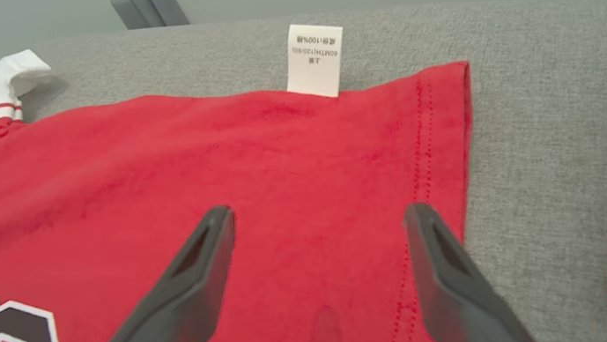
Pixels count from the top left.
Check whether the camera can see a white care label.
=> Yes.
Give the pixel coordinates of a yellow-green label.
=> This photo doesn't show any yellow-green label.
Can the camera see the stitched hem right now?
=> Yes.
